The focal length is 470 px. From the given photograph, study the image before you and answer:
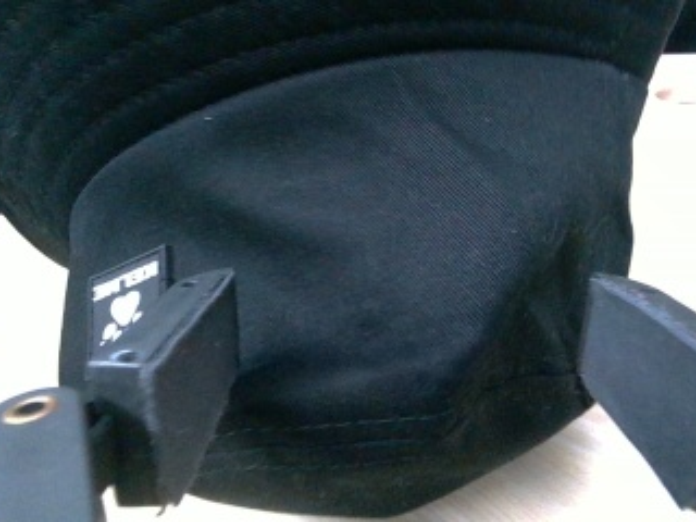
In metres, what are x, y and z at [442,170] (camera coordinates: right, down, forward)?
(0.019, -0.018, 0.095)

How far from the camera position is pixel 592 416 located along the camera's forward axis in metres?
0.174

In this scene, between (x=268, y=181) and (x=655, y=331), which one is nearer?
(x=655, y=331)

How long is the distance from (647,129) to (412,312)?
296 millimetres

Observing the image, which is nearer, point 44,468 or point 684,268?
point 44,468

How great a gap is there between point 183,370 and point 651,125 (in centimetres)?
35.6

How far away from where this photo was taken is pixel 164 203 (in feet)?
0.326

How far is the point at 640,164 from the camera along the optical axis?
284mm

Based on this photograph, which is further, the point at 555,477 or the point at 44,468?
the point at 555,477

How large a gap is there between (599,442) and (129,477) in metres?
0.162

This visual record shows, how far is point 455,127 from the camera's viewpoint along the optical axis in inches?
3.66

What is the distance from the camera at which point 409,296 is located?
0.105 meters

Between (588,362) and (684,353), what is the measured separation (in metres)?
0.026

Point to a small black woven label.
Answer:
(129, 299)

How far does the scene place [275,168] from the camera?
0.367 feet

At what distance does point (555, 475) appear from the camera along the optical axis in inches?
6.39

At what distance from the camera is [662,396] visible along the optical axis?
7.6 centimetres

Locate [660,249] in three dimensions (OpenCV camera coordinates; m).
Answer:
(0.154, -0.006, 0.228)
